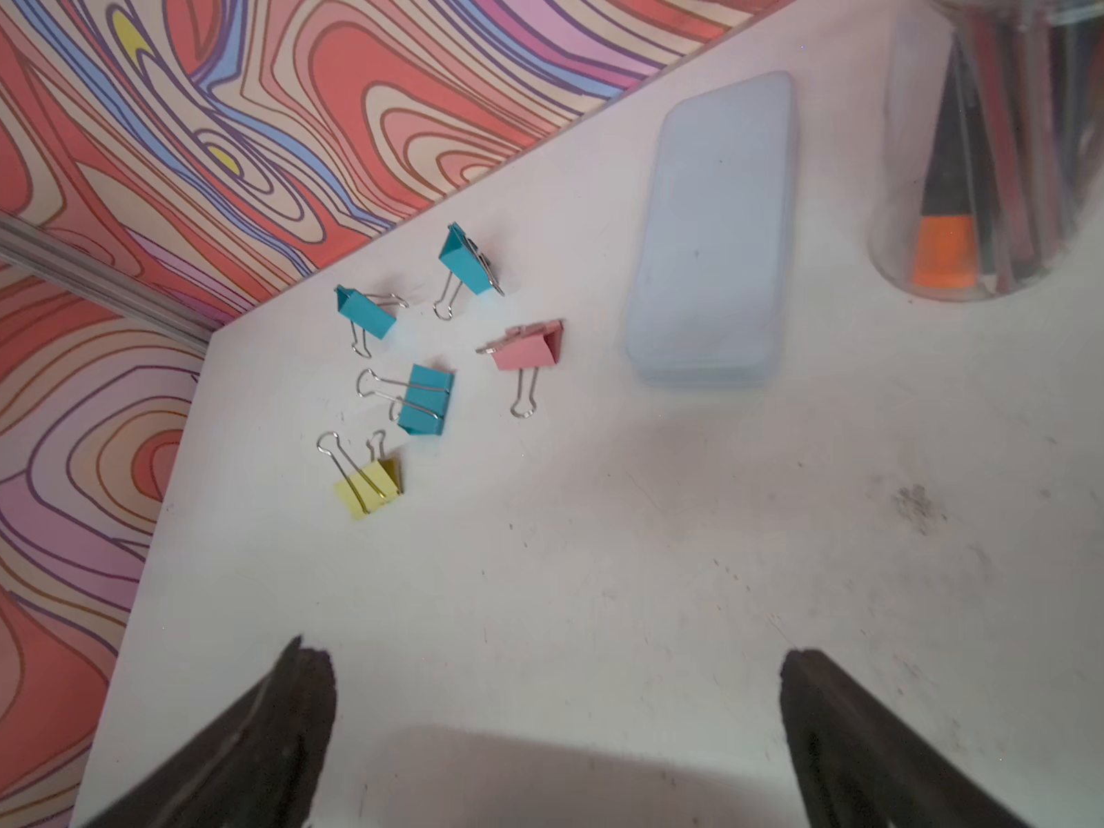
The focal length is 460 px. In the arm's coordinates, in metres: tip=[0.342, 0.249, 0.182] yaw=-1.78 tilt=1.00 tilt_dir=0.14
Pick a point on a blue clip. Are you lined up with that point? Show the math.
Blue clip: at (465, 260)
Going straight down, the gripper lands at: (724, 665)
Gap right in the picture ≈ -0.163 m
Gap up in the picture ≈ 0.277 m
Picture right, in the arm's axes = (cos(yaw), sin(yaw)) = (cos(-1.78), sin(-1.78)) = (-0.208, -0.978)
Picture up, in the arm's axes = (-sin(yaw), cos(yaw)) = (0.978, -0.208)
Move = gap right × picture right + gap up × picture up = -0.163 × (-0.208, -0.978) + 0.277 × (0.978, -0.208) = (0.305, 0.102) m
Target = tip + move = (0.342, 0.249) + (0.305, 0.102) = (0.647, 0.351) m
Length of the move = √(0.305² + 0.102²) = 0.322 m
Lined up (within 0.02 m)? 0.322 ≥ 0.02, so no
